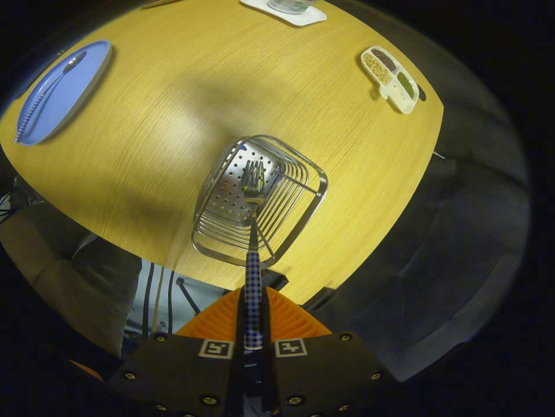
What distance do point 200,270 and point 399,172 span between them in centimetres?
39.4

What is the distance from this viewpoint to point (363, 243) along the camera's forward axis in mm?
331

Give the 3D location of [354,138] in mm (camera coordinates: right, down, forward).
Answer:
(115, -115, 237)

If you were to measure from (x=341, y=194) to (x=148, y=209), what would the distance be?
26.3cm

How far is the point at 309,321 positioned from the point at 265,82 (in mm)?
263

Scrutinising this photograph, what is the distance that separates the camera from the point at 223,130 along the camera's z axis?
0.605 ft

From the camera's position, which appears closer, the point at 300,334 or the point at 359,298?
the point at 300,334

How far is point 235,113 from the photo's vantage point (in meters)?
0.181

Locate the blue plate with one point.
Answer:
(80, 87)

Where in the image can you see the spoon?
[75,62]

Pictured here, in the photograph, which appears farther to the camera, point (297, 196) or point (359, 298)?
point (359, 298)

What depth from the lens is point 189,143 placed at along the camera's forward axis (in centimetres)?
17.8

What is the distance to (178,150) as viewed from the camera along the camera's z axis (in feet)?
0.581

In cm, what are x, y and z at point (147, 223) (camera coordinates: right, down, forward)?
(-15.8, 2.1, 18.7)

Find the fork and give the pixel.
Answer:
(254, 232)

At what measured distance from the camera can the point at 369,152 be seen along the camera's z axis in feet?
0.833

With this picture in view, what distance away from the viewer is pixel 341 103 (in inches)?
8.21

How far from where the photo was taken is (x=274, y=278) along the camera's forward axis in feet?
0.887

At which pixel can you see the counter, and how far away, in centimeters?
[181, 116], 16.2 centimeters

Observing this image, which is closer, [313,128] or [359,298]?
[313,128]

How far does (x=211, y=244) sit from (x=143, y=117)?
0.202 m

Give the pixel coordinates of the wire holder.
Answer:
(311,200)
